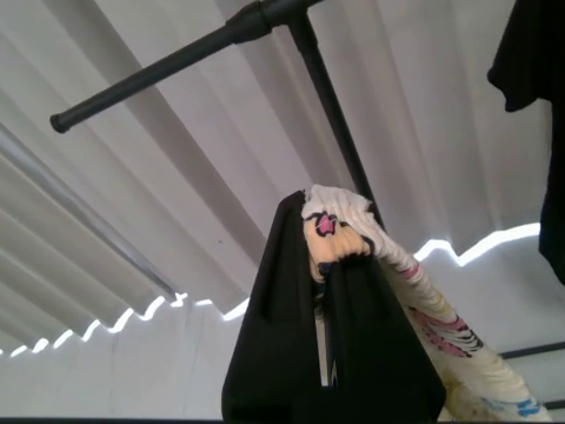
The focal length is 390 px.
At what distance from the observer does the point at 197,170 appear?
114.3cm

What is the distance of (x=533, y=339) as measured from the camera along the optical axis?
1.071 metres

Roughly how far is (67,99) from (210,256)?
697mm

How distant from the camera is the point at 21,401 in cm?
172.2

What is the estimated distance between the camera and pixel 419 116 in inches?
39.98

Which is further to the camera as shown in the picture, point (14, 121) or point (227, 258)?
point (227, 258)

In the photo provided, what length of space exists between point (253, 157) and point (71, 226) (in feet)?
2.580

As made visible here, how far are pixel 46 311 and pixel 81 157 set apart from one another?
1.012m

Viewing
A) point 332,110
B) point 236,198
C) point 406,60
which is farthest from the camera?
point 236,198

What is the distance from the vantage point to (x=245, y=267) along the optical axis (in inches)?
57.89

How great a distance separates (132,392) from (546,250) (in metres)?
1.502

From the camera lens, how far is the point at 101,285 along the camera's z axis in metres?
1.633

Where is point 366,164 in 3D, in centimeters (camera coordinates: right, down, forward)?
(25.1, -14.0, 113.5)

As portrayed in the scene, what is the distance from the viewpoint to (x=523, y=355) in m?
1.049

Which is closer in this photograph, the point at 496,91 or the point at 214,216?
the point at 496,91

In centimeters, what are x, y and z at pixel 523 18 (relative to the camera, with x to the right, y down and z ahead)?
(36.5, -29.4, 57.6)

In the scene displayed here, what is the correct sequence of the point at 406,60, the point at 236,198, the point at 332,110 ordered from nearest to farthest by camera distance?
the point at 332,110
the point at 406,60
the point at 236,198

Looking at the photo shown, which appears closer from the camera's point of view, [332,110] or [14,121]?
[332,110]

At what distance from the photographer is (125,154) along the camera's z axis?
1101 mm

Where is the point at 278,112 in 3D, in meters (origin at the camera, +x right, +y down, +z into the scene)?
(-0.010, -0.262, 1.008)

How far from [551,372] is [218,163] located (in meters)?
1.071

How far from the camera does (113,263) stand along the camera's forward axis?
1536 mm

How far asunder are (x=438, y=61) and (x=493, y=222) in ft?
2.114
